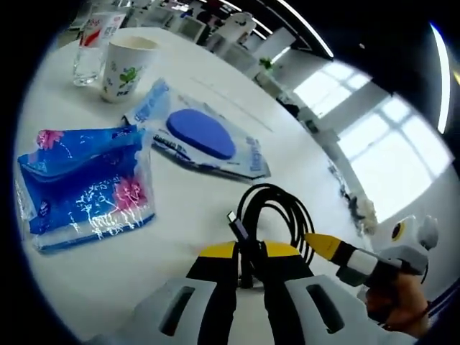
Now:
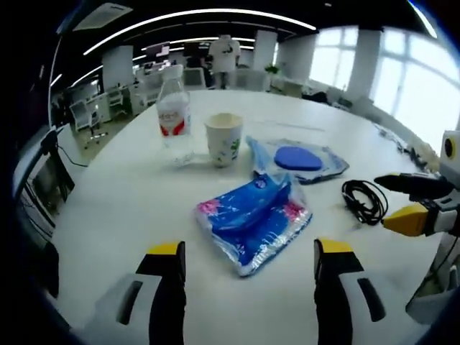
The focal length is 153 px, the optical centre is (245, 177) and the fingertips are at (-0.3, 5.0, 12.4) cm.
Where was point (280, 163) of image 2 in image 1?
[170, 124]
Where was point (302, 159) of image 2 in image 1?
[209, 135]
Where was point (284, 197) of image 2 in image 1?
[125, 165]
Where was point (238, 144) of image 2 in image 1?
[133, 77]
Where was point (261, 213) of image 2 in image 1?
[78, 172]
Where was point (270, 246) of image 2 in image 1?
[72, 228]
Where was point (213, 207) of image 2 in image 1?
[52, 140]
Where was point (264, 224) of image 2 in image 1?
[81, 192]
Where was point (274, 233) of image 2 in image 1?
[88, 211]
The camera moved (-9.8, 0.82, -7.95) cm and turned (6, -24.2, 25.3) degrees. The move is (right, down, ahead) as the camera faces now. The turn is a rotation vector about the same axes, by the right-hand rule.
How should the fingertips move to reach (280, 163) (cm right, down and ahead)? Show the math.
Match in image 1: (170, 124)
Lens distortion: too large to triangulate
Estimated depth ≈ 27.9 cm
Right of the camera = (x - centre x) * depth / focal length = (280 - 245) * 27.9 / 153 = 6.4 cm
Down from the camera = (y - centre y) * depth / focal length = (163 - 177) * 27.9 / 153 = -2.6 cm
Offset = (right, down, depth) - fingertips = (6.4, -2.6, 27.9) - (-0.3, 5.0, 12.4) = (6.7, -7.6, 15.5) cm
If I closed now, would that point be between the fingertips? no
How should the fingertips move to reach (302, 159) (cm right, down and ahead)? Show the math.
Match in image 1: (209, 135)
Lens distortion: too large to triangulate
Estimated depth ≈ 29.8 cm
Right of the camera ≈ 11.8 cm
Down from the camera ≈ -3.7 cm
Offset = (right, down, depth) - fingertips = (11.8, -3.7, 29.8) - (-0.3, 5.0, 12.4) = (12.1, -8.7, 17.4) cm
If I closed now, would that point be between the fingertips? no
